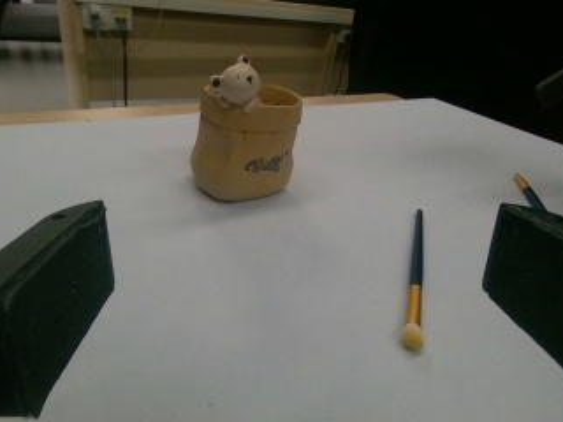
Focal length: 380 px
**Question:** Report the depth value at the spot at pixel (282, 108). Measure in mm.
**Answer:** 275 mm.

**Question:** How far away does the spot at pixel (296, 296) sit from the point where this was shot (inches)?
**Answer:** 8.7 in.

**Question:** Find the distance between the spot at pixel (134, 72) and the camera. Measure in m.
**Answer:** 1.489 m.

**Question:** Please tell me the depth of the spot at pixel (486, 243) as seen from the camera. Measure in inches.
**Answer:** 12.1 in.

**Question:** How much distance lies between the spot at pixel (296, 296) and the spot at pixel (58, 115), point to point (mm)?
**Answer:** 396 mm.

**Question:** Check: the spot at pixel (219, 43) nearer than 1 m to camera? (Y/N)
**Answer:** N.

